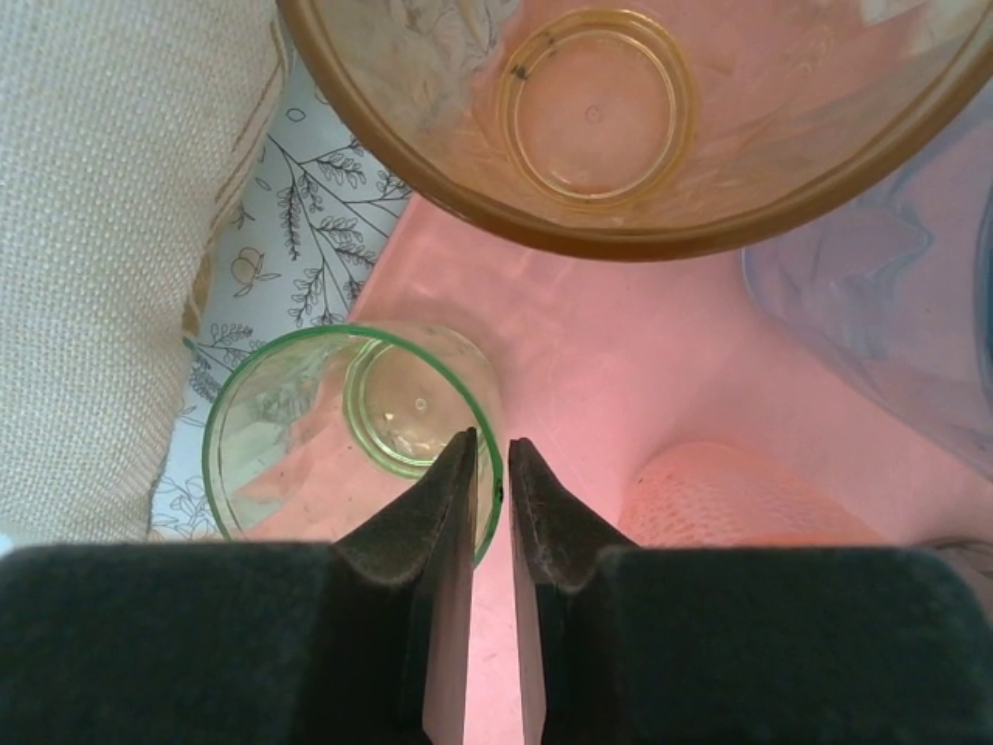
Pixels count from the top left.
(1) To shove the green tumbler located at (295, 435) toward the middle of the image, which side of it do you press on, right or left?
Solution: left
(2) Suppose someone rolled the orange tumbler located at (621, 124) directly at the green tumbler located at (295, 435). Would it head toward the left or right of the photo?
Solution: left
